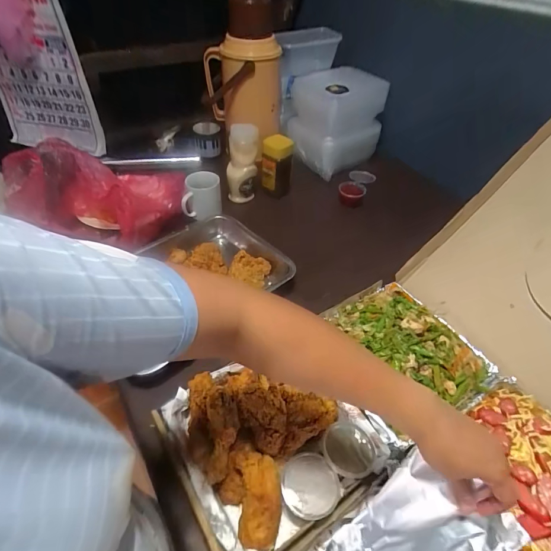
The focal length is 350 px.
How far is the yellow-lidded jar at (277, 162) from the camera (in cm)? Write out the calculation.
Endpoints: (281, 134), (275, 197)
True size: about 16.5 cm
Size in the image = sqrt((281 - 275)^2 + (197 - 134)^2) = 63 px
Distance from the camera = focal length * true size / size in the image = 350 * 16.5 / 63 = 91.7 cm
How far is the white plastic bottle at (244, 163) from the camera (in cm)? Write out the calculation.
Endpoints: (245, 123), (239, 203)
True size: about 19.8 cm
Size in the image = sqrt((245 - 239)^2 + (203 - 123)^2) = 80 px
Distance from the camera = focal length * true size / size in the image = 350 * 19.8 / 80 = 86.6 cm
